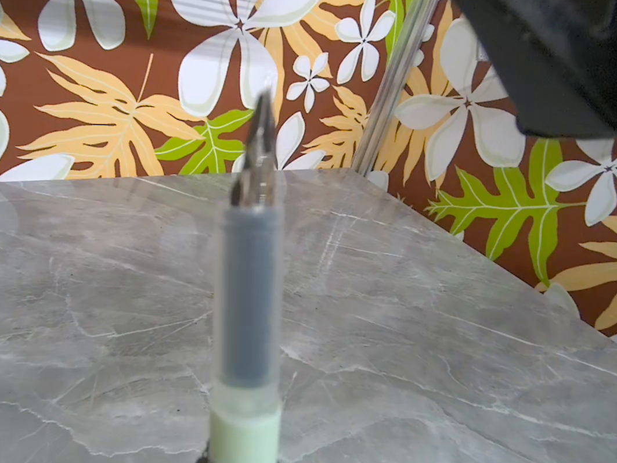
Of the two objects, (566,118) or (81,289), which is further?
(81,289)

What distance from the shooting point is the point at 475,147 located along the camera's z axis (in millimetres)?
780

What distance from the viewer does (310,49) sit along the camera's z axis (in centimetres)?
69.7

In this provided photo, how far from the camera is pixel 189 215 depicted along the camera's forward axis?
0.531 metres

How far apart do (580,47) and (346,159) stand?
0.828 meters

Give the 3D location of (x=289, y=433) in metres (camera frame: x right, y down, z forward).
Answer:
(-0.017, 0.151, 0.306)

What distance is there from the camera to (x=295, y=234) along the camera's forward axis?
58.1 cm

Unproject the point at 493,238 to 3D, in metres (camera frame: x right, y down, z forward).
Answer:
(0.314, 0.016, 0.771)

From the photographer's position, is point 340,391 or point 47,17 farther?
point 47,17

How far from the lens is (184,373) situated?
316mm

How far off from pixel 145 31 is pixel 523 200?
0.638m

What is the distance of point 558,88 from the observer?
0.092 metres

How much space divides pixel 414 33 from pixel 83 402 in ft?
2.658

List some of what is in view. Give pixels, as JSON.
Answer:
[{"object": "light green pen", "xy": [246, 304]}]

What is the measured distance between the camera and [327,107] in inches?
31.17

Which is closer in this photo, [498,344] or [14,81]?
[14,81]

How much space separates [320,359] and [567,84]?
332 mm

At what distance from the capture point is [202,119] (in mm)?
618
